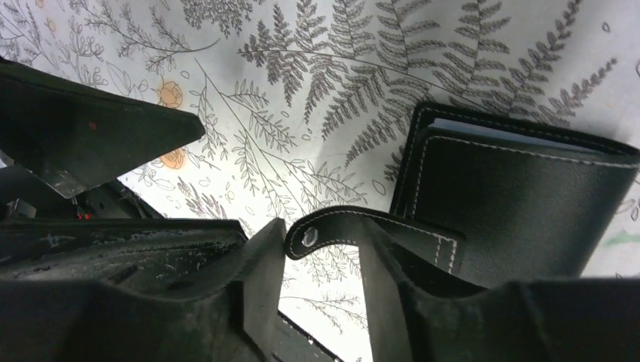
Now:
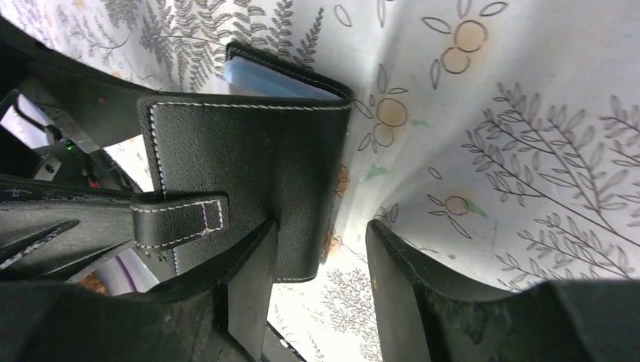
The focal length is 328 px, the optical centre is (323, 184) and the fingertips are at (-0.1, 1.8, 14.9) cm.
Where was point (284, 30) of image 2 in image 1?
[535, 75]
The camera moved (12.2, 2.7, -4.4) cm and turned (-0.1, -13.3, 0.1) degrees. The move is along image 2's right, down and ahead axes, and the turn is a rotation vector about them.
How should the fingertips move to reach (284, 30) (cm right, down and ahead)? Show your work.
In image 1: (535, 75)
Lens distortion: small
With the camera's turn undone = (535, 75) rotated by (0.1, 13.3, -0.1) degrees = (665, 51)
Parallax in x = 665 - 284 = 381 px
Pixels from centre = 665 - 323 = 342 px
Depth = (focal length * move right - pixels from centre * move ahead) / parallax = (328 * 12.2 - 342 * (-4.4)) / 381 = (4001.6 - (-1504.8)) / 381 = 5506.4 / 381 = 14.5 cm
Right of the camera = (x - centre x) * depth / focal length = (284 - 323) * 14.5 / 328 = -1.7 cm
Down from the camera = (y - centre y) * depth / focal length = (30 - 184) * 14.5 / 328 = -6.8 cm
From the fingertips = (right, down, depth) - fingertips = (-1.7, -6.8, 14.5) - (-0.1, 1.8, 14.9) = (-1.6, -8.6, -0.4) cm
Between the fingers? no
